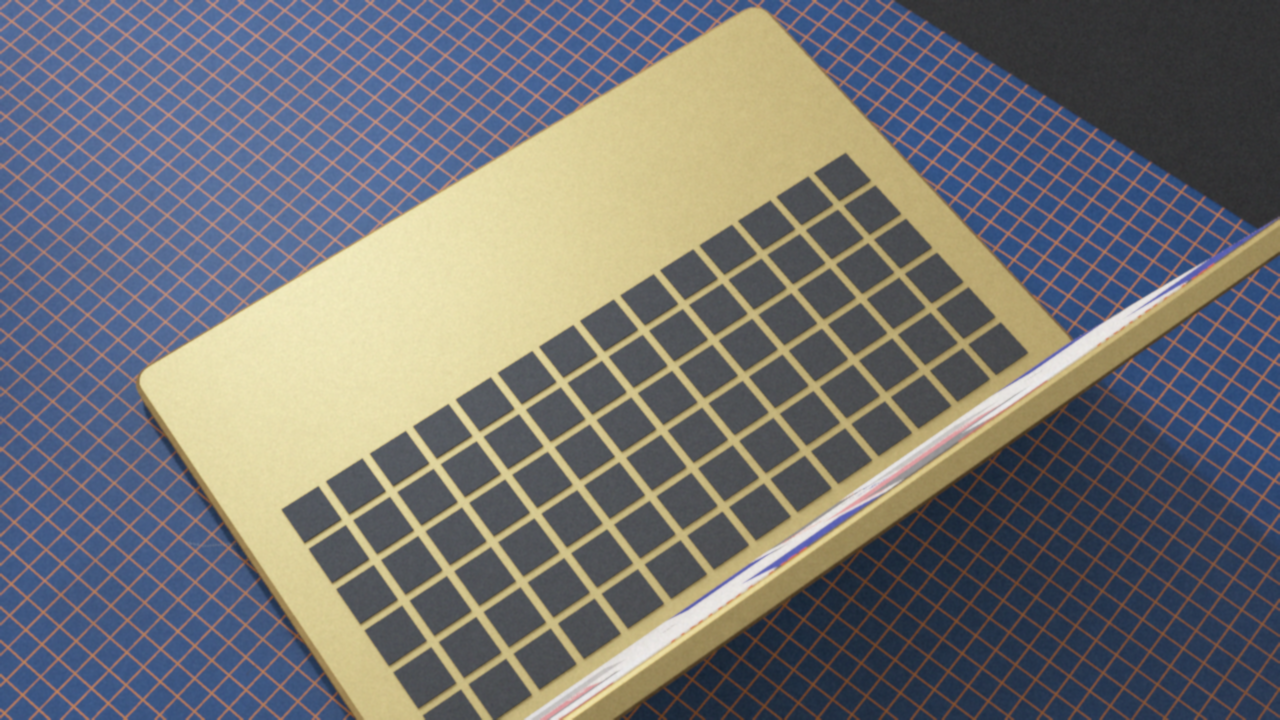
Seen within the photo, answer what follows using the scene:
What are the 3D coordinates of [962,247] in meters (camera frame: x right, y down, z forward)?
(0.126, -0.044, 0.749)

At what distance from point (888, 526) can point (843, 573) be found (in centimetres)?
19.4

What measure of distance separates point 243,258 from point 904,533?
28.1 centimetres

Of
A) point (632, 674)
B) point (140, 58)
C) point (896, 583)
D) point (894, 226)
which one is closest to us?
point (632, 674)

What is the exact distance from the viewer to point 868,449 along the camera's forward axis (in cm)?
71.0

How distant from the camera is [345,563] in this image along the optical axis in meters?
0.69

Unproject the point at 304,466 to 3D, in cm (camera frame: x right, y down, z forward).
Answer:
(-12.4, 3.9, 70.8)

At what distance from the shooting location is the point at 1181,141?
5.296 feet

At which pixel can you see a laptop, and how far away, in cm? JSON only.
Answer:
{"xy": [624, 391], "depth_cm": 72.0}

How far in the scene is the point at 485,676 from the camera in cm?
67.0

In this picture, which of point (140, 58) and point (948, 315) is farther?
point (140, 58)

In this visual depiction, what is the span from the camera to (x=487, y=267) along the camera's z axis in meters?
0.75

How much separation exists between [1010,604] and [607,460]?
15.6cm

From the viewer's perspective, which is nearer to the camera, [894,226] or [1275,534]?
[1275,534]

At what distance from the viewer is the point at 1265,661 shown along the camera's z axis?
685 millimetres

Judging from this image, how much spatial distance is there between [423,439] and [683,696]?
0.443 feet

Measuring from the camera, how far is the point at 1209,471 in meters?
0.72

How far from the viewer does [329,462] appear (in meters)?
0.71
